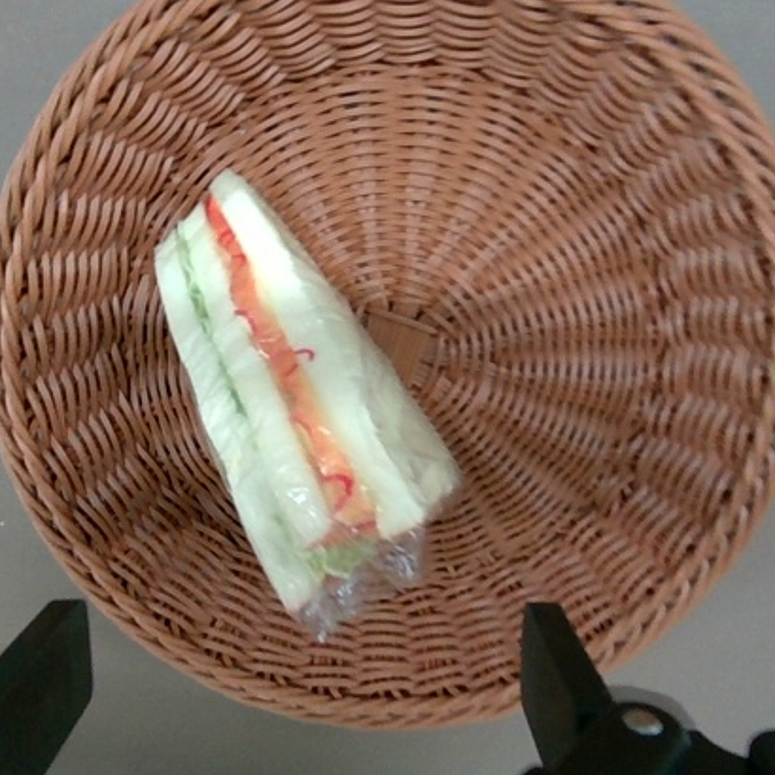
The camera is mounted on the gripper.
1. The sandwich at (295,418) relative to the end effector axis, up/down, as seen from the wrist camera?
33 millimetres up
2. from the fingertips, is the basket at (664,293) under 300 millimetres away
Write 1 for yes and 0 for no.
1
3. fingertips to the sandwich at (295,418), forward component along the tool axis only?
51 millimetres
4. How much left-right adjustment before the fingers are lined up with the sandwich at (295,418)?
8 millimetres to the left
